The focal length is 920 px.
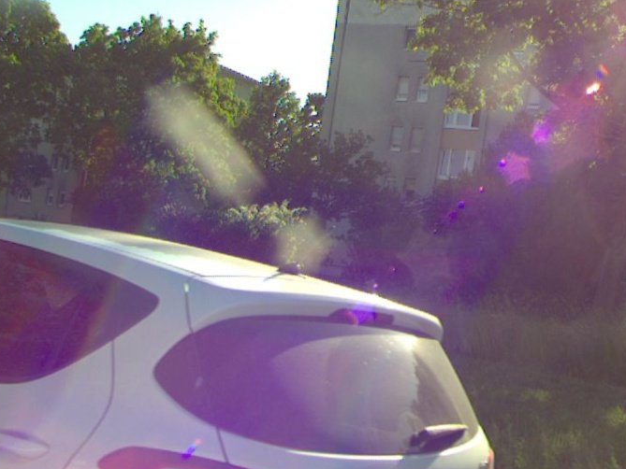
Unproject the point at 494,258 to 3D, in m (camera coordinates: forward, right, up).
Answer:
(31.06, 6.22, -0.80)

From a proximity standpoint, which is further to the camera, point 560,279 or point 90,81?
point 90,81

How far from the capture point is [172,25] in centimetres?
5650

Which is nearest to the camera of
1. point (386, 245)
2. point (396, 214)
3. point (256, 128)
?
point (386, 245)

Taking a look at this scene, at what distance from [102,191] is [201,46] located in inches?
544

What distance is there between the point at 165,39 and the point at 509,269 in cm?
3084

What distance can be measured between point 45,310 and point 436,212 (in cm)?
3059

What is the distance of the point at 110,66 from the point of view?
54.0 m

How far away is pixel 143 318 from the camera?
7.81 feet

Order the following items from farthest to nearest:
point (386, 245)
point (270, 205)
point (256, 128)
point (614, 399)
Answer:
point (256, 128) > point (270, 205) > point (386, 245) > point (614, 399)

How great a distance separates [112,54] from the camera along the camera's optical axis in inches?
2215

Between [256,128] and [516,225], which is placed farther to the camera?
[256,128]

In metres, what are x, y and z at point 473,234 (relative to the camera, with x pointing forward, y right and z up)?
(30.92, 5.48, -0.02)

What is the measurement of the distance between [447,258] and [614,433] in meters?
23.5

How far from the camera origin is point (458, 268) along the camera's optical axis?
31347mm

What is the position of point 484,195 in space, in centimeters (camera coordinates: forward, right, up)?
(3195, 605, 132)

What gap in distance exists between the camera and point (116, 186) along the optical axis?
192 feet

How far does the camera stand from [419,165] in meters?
49.2

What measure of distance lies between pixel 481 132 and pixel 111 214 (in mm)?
24521

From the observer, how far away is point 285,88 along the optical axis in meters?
71.4

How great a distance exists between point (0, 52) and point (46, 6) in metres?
4.31

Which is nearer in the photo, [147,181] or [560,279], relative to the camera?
[560,279]

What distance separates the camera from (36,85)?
2086 inches
